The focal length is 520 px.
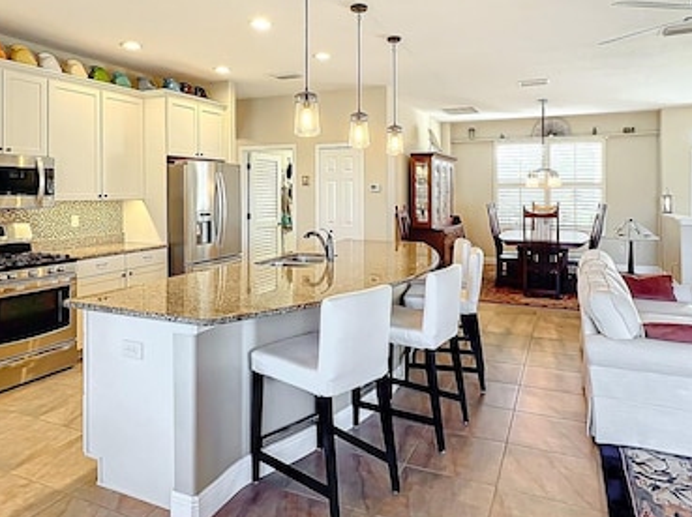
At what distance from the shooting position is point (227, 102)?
19.1 ft

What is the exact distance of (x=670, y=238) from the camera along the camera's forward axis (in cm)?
720

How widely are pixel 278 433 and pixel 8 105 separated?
320cm

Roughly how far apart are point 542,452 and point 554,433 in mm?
260

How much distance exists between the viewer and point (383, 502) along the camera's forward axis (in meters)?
2.52

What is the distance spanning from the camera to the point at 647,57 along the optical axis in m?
4.75

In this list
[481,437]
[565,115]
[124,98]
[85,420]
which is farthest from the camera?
[565,115]

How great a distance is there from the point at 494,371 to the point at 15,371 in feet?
11.5

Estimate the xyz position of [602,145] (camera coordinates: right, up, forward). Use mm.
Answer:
(4316, 1951, 8635)

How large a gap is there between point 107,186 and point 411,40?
10.1 feet

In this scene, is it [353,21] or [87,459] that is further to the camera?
[353,21]

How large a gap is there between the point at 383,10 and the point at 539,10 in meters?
1.10

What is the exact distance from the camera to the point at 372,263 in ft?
11.4

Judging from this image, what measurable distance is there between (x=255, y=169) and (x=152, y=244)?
98.0 inches

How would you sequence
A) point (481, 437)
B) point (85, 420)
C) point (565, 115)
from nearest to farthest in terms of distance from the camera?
point (85, 420) < point (481, 437) < point (565, 115)

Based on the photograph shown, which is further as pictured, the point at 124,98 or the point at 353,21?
the point at 124,98

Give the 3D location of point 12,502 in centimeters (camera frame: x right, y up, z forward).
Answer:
(-151, -108, 250)

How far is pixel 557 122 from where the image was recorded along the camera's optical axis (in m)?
8.74

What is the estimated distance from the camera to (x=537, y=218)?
7641 millimetres

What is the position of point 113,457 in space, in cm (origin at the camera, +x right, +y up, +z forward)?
(-109, -91, 256)

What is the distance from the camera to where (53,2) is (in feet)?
10.7

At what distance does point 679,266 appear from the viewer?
6855mm

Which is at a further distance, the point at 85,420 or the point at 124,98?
the point at 124,98
